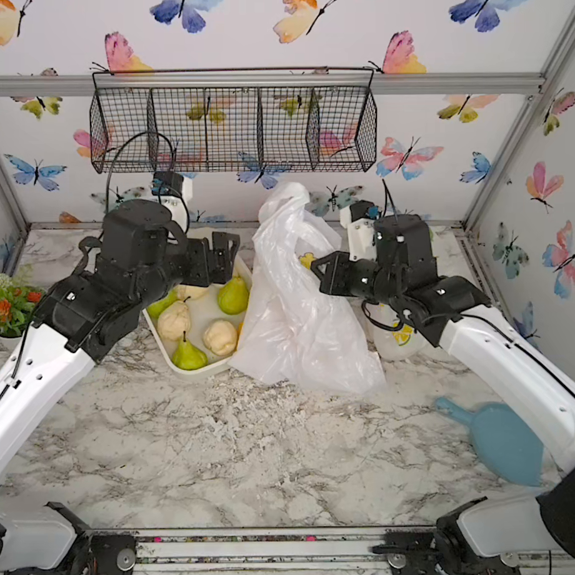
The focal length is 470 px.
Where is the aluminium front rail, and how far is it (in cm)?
(217, 559), 76.6 cm
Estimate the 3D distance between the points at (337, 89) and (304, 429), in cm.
67.1
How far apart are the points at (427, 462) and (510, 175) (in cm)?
69.5
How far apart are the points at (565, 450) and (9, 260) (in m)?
1.192
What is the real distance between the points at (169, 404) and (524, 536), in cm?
59.7
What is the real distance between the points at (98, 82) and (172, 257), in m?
0.544
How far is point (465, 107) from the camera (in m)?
1.019
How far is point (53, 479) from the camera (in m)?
0.837
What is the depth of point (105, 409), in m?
0.920
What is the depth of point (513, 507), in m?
0.549
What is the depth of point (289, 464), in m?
0.855
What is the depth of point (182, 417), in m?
0.911
